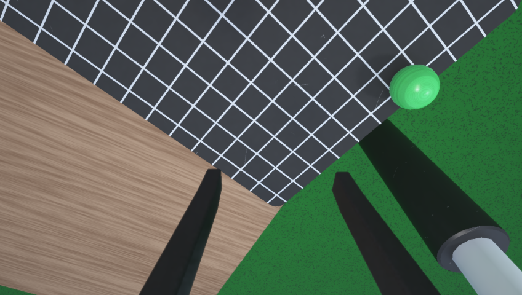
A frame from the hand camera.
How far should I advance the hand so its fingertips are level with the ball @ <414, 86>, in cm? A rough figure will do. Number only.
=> 10
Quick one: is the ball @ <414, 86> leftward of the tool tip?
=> no
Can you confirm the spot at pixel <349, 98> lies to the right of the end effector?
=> yes
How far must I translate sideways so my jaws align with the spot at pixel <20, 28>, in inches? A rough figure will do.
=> 9 to the left
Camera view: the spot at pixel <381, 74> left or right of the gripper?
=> right
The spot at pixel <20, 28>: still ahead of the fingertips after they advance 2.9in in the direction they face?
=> yes
